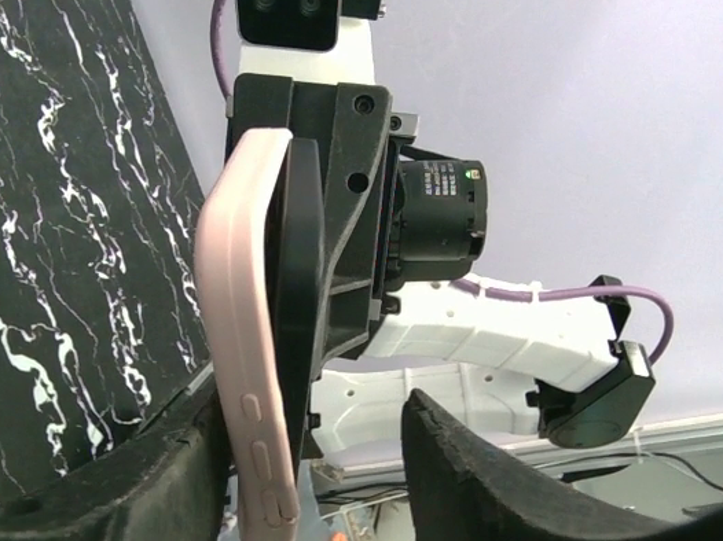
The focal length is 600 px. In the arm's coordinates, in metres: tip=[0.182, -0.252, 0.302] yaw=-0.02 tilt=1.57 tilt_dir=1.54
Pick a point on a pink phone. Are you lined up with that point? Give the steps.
Pink phone: pixel (230, 227)
Where the gripper would land if lowered straight down: left of the picture
Error right in the picture ≈ -0.057 m (measured parallel to the ground, though from here the point appears right of the landing spot)
Error up in the picture ≈ -0.001 m
Picture right, in the arm's axes = (cos(yaw), sin(yaw)) = (cos(-0.02), sin(-0.02)) = (1.000, -0.020)
Picture up, in the arm's axes = (-sin(yaw), cos(yaw)) = (0.020, 1.000)
Move = error right × picture right + error up × picture up = -0.057 × (1.000, -0.020) + (-0.001) × (0.020, 1.000) = (-0.057, 0.000) m
New position = tip + move = (0.182, -0.252) + (-0.057, 0.000) = (0.125, -0.252) m
Length of the move = √((-0.057)² + 0.000²) = 0.057 m
Lined up (within 0.02 m)? 0.057 ≥ 0.02, so no
